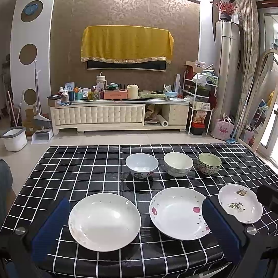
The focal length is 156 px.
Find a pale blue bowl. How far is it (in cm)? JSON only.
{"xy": [141, 165], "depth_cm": 58.0}
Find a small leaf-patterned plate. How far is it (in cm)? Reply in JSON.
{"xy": [240, 203], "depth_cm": 42.3}
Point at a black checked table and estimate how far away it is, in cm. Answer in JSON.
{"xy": [87, 168], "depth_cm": 57.9}
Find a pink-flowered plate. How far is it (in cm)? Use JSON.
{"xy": [177, 213], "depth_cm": 40.8}
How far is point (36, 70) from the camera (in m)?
1.327
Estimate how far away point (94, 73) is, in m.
1.829
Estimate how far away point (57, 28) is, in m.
1.417
